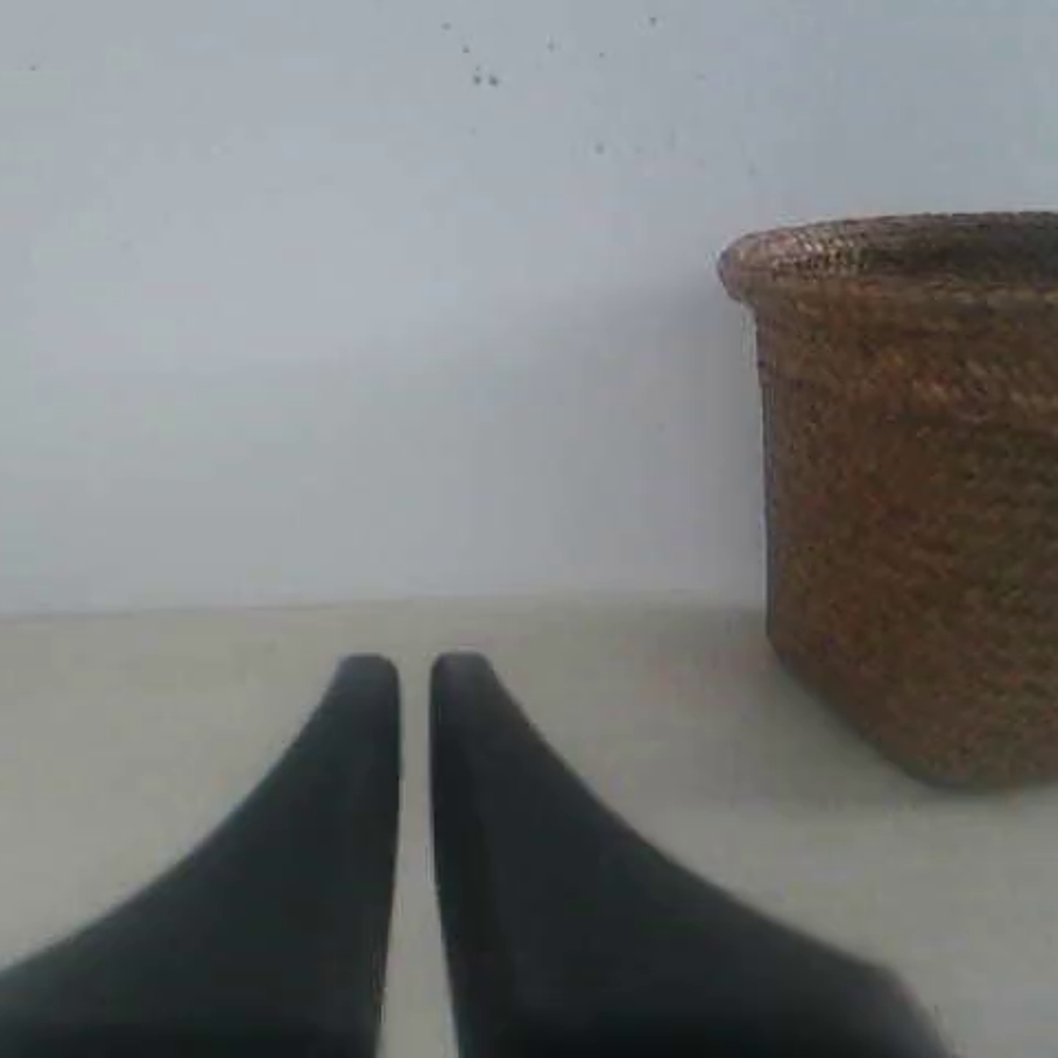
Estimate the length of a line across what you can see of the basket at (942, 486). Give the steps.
True size: about 31.0 cm
Edge pixels: (923, 214), (923, 779)
Size in the image = 779 - 214 = 565 px
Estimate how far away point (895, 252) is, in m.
0.615
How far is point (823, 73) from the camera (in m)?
0.607
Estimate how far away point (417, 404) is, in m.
0.672
